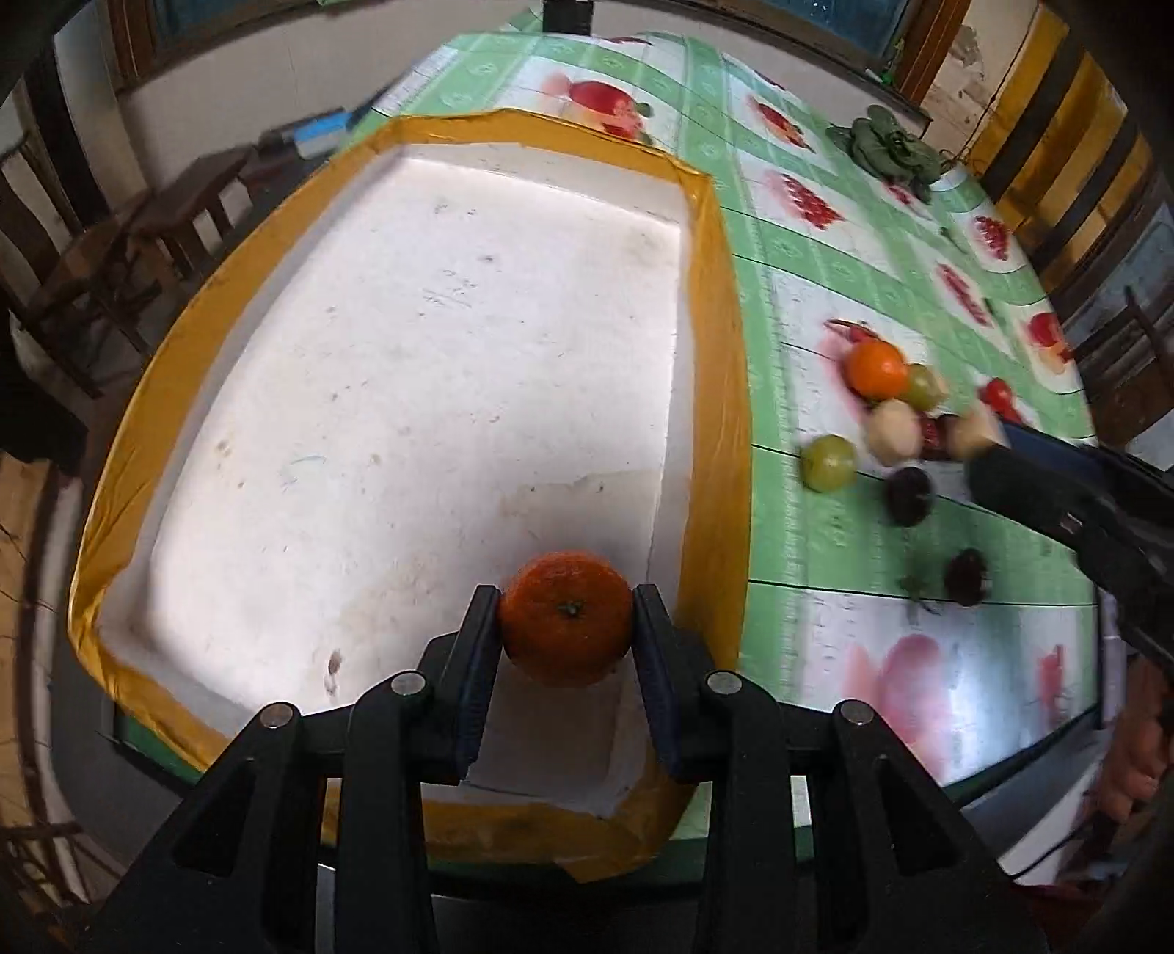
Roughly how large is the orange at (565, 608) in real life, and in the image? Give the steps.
Actual size ≈ 3.4 cm
Edges: (565, 551), (565, 687)
Apparent size = 687 - 551 = 136 px
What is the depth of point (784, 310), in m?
0.22
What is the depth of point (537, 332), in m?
0.18
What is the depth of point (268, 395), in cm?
14.8
